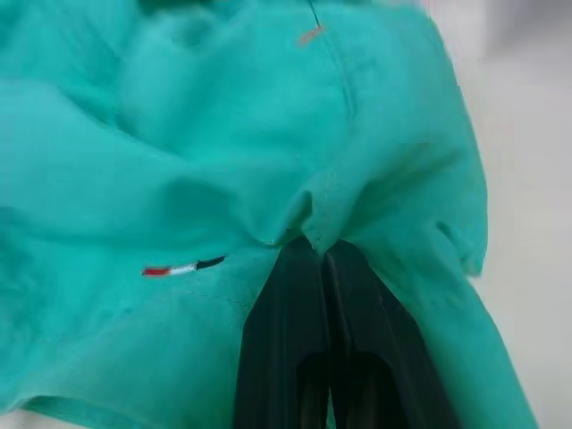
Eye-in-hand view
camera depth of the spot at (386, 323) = 2.5 inches.
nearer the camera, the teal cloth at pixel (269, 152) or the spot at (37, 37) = The teal cloth at pixel (269, 152).
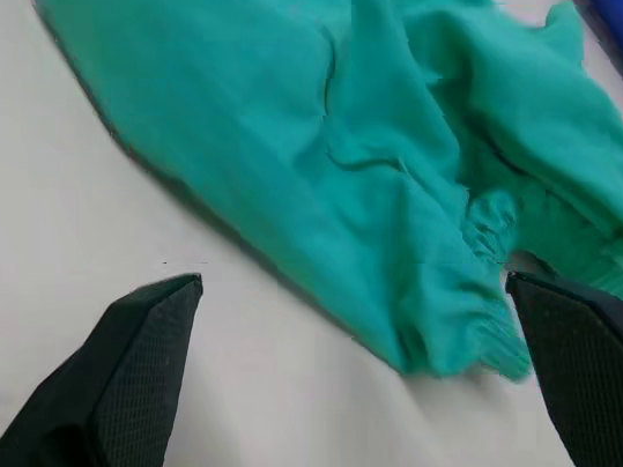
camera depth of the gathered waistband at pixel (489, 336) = 6.5 inches.
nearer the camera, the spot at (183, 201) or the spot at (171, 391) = The spot at (171, 391).
